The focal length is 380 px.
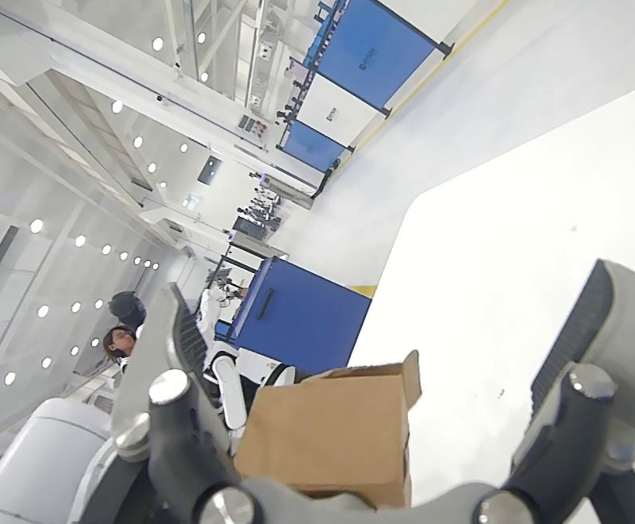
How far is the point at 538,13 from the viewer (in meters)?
2.342

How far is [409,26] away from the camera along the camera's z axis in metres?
3.669

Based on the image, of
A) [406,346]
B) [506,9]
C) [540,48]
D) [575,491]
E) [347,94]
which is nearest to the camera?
[575,491]

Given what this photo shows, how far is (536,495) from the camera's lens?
0.193 feet

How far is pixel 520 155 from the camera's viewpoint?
0.581 m

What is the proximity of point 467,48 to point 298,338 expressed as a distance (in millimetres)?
3222

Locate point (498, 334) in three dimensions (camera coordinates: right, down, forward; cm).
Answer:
(22.8, 9.0, 45.1)

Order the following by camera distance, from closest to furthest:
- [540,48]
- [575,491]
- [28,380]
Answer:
[575,491] → [540,48] → [28,380]

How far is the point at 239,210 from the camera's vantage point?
655.0 cm

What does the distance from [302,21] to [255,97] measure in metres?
1.427

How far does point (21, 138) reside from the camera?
4.785 meters

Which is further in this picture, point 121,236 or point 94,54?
point 121,236

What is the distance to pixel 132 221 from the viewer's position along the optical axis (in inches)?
275.20

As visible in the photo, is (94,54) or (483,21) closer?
(483,21)

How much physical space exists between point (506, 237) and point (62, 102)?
5.784m

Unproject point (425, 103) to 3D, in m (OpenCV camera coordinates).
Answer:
(1.106, -1.585, 3.716)

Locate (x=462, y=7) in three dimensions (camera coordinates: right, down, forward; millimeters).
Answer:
(1324, -2305, 3282)

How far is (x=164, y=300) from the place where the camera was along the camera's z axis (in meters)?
0.109

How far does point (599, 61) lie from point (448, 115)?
1.491 m

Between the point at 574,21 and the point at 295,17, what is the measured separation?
4.447 m

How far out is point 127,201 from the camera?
653.7cm

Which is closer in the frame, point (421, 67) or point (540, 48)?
point (540, 48)

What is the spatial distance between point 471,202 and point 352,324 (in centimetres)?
107.1
